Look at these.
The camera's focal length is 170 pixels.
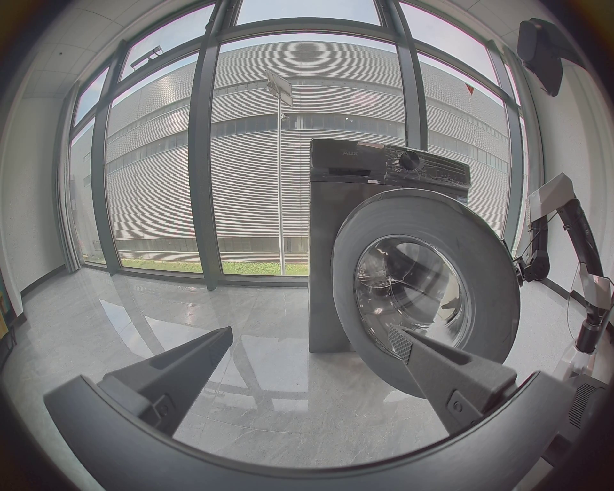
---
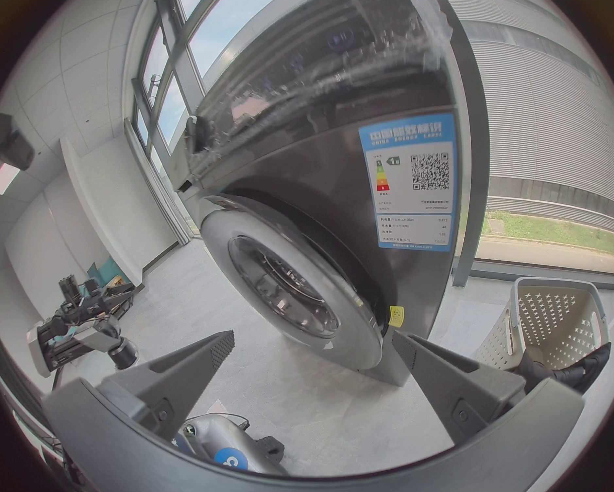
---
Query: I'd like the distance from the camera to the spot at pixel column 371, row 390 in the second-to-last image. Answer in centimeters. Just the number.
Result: 48.3
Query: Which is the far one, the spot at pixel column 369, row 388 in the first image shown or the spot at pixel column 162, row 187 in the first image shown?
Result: spot at pixel column 162, row 187 in the first image shown
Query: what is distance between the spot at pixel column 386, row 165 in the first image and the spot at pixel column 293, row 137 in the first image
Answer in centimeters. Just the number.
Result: 79.3
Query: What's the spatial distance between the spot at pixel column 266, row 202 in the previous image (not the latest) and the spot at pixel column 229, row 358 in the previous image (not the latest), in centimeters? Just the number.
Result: 94.7
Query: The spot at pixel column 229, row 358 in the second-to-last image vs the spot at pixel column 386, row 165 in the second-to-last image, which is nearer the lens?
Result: spot at pixel column 386, row 165 in the second-to-last image
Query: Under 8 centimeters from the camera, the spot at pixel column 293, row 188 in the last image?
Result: no
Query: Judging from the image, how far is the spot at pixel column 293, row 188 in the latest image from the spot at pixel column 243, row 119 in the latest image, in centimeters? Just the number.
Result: 8.9
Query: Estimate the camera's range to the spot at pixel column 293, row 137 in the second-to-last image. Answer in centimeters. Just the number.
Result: 97.1
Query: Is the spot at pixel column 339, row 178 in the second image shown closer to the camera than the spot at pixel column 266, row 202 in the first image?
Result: yes
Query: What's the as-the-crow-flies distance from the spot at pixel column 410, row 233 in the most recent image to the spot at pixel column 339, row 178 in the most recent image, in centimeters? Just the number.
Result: 7.6
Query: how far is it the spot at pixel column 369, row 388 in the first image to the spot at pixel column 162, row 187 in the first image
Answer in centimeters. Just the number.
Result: 183.3
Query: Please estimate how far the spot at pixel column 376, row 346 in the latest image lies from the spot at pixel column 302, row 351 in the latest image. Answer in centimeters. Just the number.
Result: 59.6
